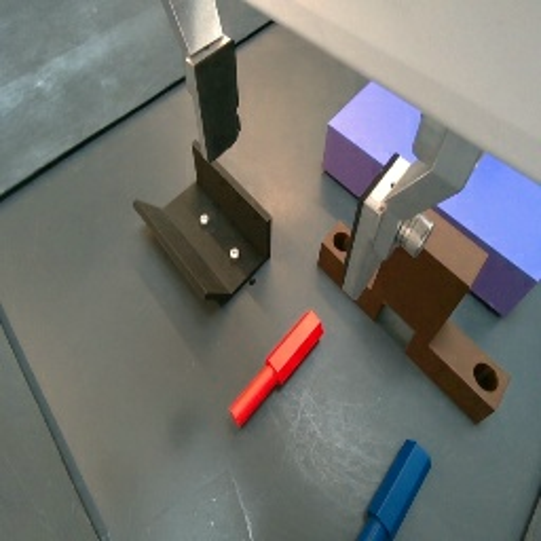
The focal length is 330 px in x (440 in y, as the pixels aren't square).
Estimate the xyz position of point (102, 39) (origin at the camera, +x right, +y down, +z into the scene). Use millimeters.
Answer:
(-216, -231, 435)

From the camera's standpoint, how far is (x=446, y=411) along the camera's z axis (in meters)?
0.287

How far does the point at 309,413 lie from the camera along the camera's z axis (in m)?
0.286

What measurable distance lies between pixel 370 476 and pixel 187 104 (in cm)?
41.7

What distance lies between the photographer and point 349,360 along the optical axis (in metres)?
0.307

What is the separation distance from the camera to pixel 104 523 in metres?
0.249

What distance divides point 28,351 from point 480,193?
1.484ft

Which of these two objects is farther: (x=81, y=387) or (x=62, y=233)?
(x=62, y=233)

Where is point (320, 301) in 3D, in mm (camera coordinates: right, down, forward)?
(56, 23, 334)

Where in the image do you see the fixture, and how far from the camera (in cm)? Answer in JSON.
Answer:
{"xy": [208, 233], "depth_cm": 36.2}

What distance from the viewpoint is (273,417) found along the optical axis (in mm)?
284

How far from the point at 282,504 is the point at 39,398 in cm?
22.3

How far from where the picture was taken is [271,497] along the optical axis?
0.258 metres

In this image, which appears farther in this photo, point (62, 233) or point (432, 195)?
point (62, 233)

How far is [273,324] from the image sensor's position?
0.323m

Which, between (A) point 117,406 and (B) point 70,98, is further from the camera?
(B) point 70,98

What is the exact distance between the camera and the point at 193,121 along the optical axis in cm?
45.5

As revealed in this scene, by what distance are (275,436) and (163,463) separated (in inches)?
3.67
